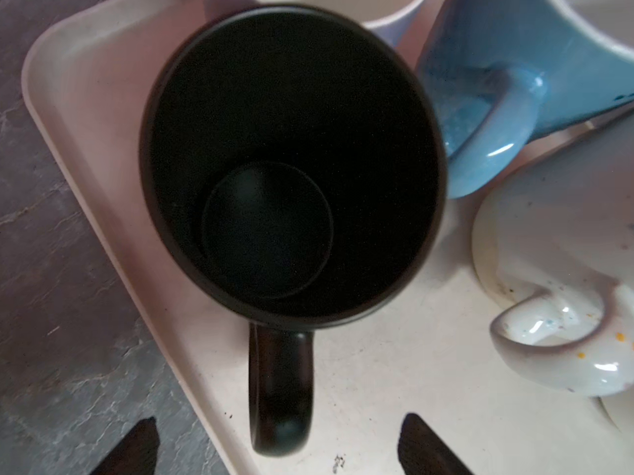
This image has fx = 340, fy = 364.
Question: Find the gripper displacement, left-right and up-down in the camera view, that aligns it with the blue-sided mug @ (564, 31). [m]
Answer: 0.085 right, 0.096 up

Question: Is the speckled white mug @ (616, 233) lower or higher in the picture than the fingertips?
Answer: higher

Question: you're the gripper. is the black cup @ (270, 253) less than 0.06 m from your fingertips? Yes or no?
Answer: no

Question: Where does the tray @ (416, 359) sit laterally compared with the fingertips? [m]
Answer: 0.074 right

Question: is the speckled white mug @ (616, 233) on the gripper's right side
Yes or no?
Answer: yes

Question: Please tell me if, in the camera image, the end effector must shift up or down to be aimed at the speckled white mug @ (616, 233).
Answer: up

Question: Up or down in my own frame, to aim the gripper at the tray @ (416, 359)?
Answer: down

